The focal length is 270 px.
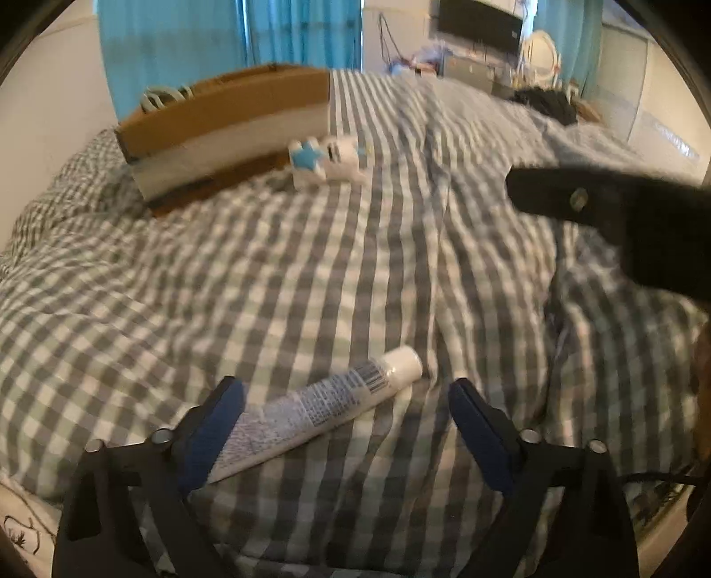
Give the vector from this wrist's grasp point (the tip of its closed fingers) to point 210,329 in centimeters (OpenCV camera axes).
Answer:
(-7.2, -2.1, 0.5)

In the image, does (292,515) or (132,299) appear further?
(132,299)

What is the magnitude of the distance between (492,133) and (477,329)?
0.320 metres

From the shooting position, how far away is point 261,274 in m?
0.158

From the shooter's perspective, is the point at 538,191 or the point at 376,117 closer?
the point at 538,191

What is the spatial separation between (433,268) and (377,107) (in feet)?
1.192

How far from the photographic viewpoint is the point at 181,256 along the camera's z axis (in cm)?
16.3

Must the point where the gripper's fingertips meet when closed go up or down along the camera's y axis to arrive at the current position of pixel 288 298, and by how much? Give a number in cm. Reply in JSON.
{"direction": "up", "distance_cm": 3.8}

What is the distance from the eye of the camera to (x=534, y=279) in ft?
0.523

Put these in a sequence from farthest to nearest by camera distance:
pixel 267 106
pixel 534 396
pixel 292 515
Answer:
pixel 267 106
pixel 534 396
pixel 292 515

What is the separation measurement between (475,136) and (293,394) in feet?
1.187

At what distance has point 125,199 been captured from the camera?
0.716 ft

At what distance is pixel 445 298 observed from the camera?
154 mm

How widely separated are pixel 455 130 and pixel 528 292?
249 mm

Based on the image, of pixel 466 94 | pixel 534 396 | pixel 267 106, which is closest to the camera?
pixel 534 396

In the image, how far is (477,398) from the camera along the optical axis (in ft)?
0.278

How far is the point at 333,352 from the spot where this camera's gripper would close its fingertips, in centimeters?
1.3

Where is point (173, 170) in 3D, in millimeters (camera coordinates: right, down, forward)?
(-153, -120, 189)

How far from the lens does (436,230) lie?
16.4 centimetres

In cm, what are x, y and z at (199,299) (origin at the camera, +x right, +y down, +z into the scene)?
(-8.7, -0.3, 14.8)

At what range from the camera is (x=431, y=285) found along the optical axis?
14.6 cm

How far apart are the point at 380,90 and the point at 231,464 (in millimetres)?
593

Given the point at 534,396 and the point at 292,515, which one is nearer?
the point at 292,515

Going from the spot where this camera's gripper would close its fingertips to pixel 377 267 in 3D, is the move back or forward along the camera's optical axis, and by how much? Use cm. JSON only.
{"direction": "forward", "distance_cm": 3.5}

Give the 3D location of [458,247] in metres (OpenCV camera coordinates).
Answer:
(0.078, -0.039, 0.175)

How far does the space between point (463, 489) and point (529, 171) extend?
12.6cm

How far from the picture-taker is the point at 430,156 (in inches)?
9.72
